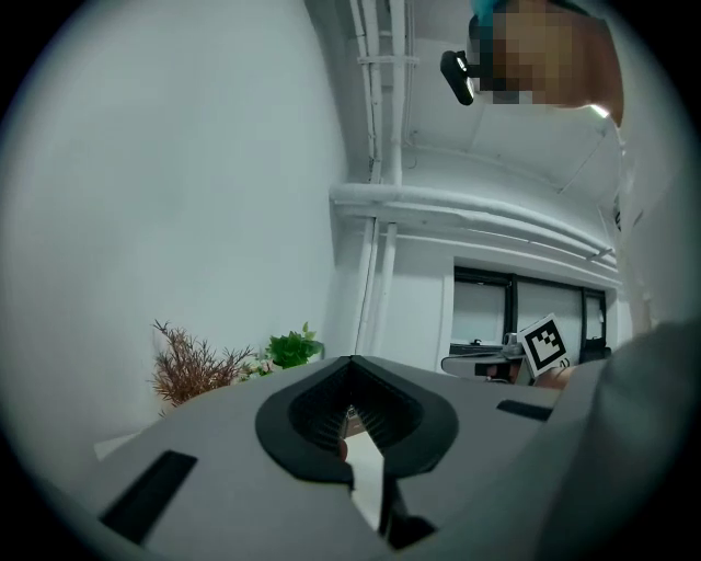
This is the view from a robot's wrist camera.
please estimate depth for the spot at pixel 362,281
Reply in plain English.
Around 133 centimeters.

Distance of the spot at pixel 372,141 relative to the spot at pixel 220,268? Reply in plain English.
166 centimeters

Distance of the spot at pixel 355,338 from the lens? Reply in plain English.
Depth: 125 centimeters.

